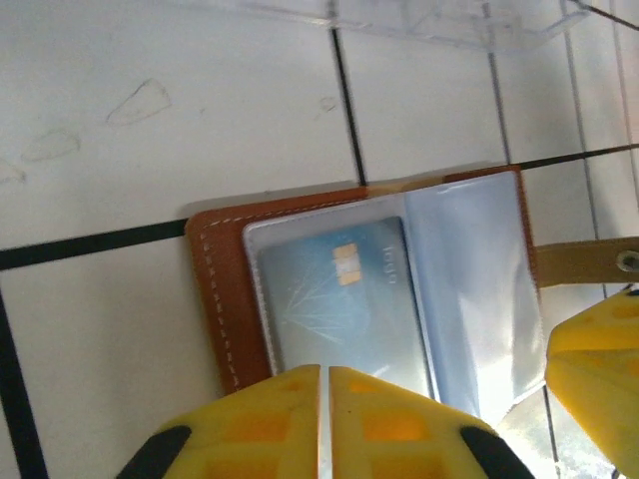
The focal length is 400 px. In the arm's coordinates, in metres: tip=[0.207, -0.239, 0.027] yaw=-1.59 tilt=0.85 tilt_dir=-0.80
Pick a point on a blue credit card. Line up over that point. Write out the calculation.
Blue credit card: pixel (334, 300)
Going straight down, the gripper lands at: (282, 372)
Offset right in the image ≈ 0.011 m
Offset up in the image ≈ 0.020 m
Image right, in the arm's axes = (cos(yaw), sin(yaw)) = (cos(-1.59), sin(-1.59)) = (-0.019, -1.000)
Image up, in the arm's axes = (-sin(yaw), cos(yaw)) = (1.000, -0.019)
Move = offset right × image right + offset up × image up = 0.011 × (-0.019, -1.000) + 0.020 × (1.000, -0.019) = (0.020, -0.011) m
New position = tip + move = (0.207, -0.239) + (0.020, -0.011) = (0.227, -0.250) m
Length of the move = √(0.020² + (-0.011)²) = 0.023 m
Lined up already (within 0.02 m)? 0.023 ≥ 0.02, so no
